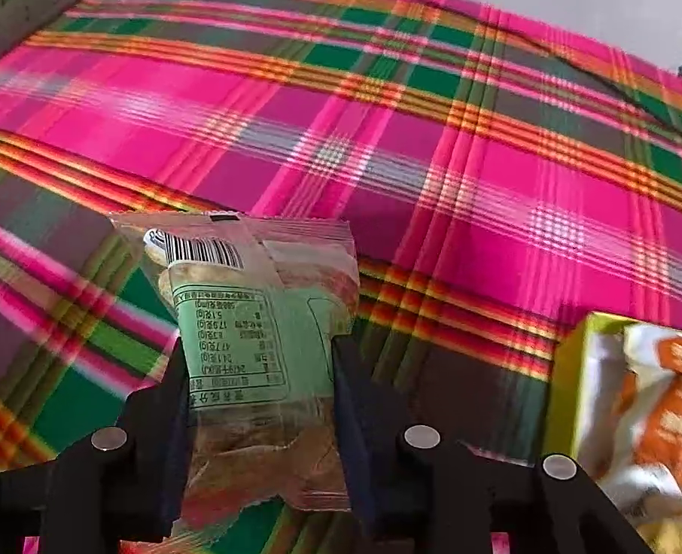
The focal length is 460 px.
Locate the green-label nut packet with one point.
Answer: (254, 342)
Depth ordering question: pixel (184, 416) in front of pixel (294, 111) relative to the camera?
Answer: Yes.
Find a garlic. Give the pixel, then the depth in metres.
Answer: I can't spot any garlic.
